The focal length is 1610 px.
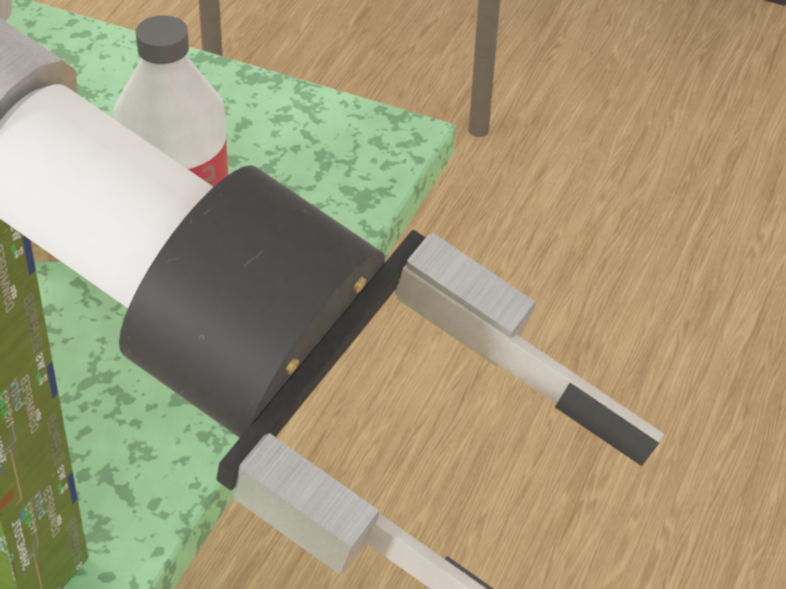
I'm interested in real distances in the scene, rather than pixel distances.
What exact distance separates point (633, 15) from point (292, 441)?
95.3cm

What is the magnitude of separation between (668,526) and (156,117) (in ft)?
3.17

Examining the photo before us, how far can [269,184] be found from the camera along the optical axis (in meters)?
0.48

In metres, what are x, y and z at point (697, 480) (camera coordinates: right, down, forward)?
(0.335, 0.205, 1.776)

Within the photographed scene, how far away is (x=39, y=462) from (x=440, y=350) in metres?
1.12

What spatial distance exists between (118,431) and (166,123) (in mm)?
187

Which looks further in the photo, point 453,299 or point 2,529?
point 2,529

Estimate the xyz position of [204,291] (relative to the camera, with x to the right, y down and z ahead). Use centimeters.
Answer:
(-5.3, -0.1, 45.3)

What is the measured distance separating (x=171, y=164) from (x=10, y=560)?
15.87 inches

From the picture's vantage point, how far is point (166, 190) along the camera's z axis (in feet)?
1.56

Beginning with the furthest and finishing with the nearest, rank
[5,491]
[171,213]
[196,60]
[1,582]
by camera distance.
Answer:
[196,60] > [1,582] > [5,491] > [171,213]

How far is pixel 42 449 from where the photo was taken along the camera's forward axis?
0.81 metres

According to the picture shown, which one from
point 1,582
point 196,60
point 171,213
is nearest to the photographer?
point 171,213

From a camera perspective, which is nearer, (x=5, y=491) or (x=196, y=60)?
(x=5, y=491)

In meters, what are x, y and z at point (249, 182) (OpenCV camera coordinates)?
(-0.042, -0.033, 0.470)

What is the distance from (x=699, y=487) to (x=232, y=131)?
81.9 cm

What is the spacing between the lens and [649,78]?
7.503 ft

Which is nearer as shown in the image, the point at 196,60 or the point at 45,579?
the point at 45,579

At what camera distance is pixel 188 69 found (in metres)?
0.94

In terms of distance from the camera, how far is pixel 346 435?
180.9 cm

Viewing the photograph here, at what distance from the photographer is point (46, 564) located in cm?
86.0

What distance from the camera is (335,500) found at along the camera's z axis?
448mm

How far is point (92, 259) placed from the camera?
477mm
